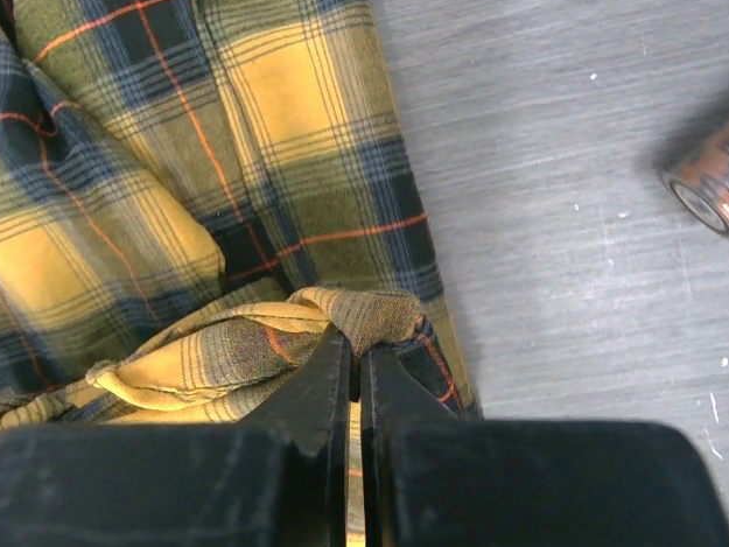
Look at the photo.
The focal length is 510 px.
From the camera, how far is the spot at (309, 408)?
1. 4.1 centimeters
2. 2.0 centimeters
3. 8.5 centimeters
Answer: 3. 8.5 centimeters
which is deeper the spot at (379, 413) or the spot at (263, 130)
1. the spot at (263, 130)
2. the spot at (379, 413)
Answer: 1. the spot at (263, 130)
Find the distance between the spot at (281, 37) and the camera.
1. 21.9 centimeters
2. 9.9 centimeters
3. 14.7 centimeters
4. 32.7 centimeters
Answer: 1. 21.9 centimeters
Estimate the camera's range to the spot at (326, 189).
1. 49.0 centimeters
2. 23.3 centimeters
Answer: 2. 23.3 centimeters
